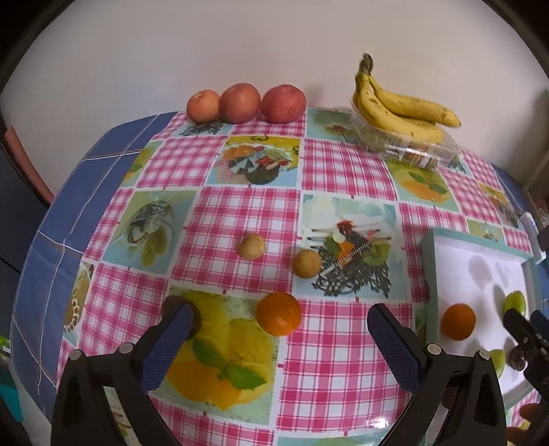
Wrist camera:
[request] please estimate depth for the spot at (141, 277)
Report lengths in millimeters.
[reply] About 192 mm
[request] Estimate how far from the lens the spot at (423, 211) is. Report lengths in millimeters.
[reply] About 222 mm
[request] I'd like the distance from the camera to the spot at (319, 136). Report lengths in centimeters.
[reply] About 30.9 cm
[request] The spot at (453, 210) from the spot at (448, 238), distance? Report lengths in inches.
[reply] About 2.9 in
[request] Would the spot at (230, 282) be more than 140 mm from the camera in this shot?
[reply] Yes
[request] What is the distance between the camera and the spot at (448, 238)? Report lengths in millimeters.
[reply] About 188 mm
